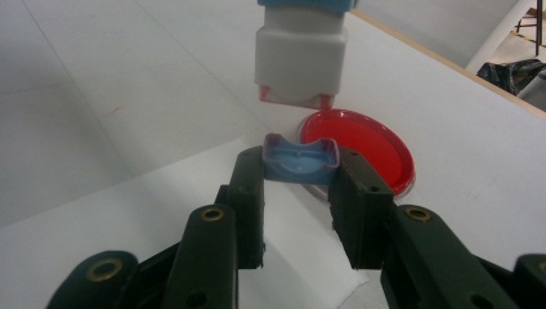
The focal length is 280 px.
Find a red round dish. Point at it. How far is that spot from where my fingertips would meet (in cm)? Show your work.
Where the fingertips would meet: pixel (294, 170), depth ≈ 11.2 cm
Red round dish: pixel (357, 131), depth ≈ 19.3 cm
Ahead = object depth - fingertip depth = 19.3 - 11.2 = 8.1 cm
Right of the fingertips ≈ 4.9 cm
Down from the fingertips ≈ -2.2 cm
Straight-line distance = √(ahead² + right² + down²) = √(8.1² + 4.9² + (-2.2)²) = 9.7 cm
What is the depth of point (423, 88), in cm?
29.4
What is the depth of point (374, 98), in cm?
25.6
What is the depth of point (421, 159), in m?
0.208
